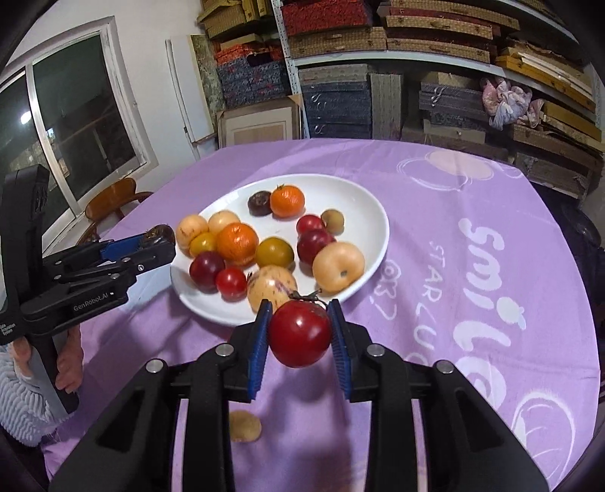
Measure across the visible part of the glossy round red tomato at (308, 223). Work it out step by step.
Physical size ≈ 3.0 cm
Endpoints: (296, 227), (321, 219)
Size in the image = sqrt((321 - 296)^2 + (227 - 219)^2) = 26 px
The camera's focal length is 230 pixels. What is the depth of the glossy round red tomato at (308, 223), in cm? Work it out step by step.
Distance = focal length * physical size / size in the image = 230 * 3.0 / 26 = 26.5 cm
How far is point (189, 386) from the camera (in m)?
0.060
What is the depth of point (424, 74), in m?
0.820
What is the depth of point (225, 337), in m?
0.207
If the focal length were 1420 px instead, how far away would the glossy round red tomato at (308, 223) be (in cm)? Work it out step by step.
Distance = focal length * physical size / size in the image = 1420 * 3.0 / 26 = 163.8 cm
